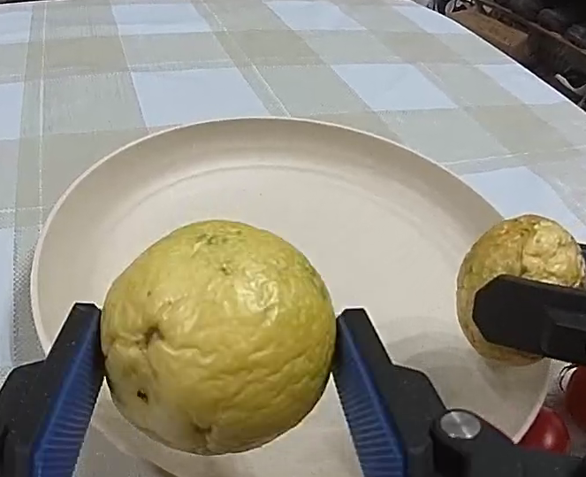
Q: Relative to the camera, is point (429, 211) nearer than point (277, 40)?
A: yes
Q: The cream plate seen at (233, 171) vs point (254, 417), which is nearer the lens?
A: point (254, 417)
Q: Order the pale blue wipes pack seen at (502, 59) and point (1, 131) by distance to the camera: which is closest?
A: no pale blue wipes pack in this image
